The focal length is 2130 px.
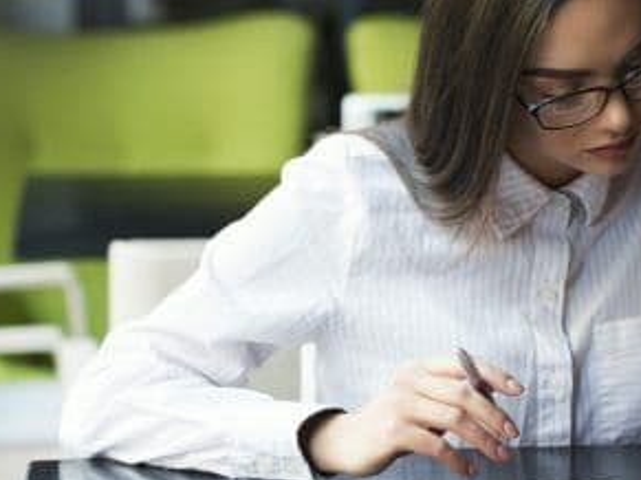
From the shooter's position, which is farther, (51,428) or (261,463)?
(51,428)

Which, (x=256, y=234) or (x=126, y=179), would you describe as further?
(x=126, y=179)

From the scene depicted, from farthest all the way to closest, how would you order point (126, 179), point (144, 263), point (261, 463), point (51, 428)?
point (126, 179) > point (51, 428) > point (144, 263) > point (261, 463)

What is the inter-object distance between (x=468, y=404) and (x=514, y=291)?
397 mm

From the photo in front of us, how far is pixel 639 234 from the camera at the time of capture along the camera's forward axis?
2025mm

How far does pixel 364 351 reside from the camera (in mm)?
1955

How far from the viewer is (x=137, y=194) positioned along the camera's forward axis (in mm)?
3601

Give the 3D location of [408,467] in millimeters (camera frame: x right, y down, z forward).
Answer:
(73, 189, 1770)

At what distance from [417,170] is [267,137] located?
2444 millimetres

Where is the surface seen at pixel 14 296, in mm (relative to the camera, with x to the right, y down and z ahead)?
(-581, 106, 4093)

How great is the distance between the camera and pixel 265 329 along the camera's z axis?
6.25ft

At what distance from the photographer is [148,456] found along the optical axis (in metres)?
1.78

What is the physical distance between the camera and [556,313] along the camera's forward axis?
1.96 metres

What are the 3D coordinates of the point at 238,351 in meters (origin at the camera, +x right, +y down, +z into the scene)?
(-0.07, 0.10, 1.90)

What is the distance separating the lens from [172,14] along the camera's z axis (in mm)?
4581

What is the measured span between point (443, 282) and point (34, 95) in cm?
248

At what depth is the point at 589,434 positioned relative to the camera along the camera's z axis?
6.57ft

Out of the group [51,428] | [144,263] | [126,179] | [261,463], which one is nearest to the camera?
[261,463]

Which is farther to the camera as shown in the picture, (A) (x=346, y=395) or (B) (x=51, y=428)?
(B) (x=51, y=428)

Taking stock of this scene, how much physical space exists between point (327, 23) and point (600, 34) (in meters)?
2.80

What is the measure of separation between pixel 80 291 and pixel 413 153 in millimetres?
1799

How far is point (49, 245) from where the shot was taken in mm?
3272

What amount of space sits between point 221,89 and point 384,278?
2.46m
